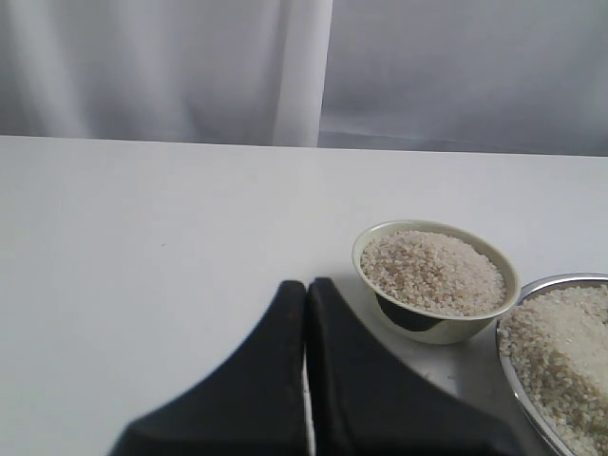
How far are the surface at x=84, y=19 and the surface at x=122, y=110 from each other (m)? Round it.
0.13 metres

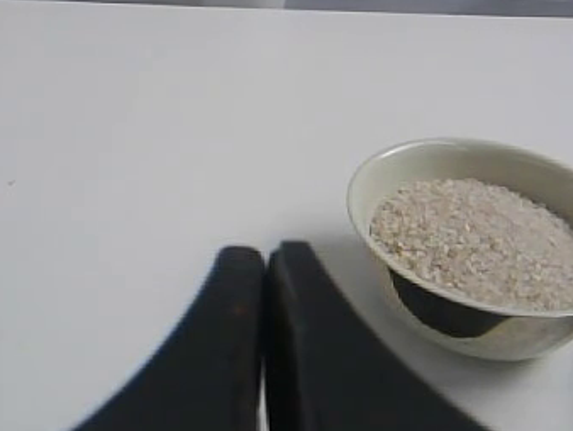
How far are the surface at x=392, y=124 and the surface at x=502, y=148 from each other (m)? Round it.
0.11 metres

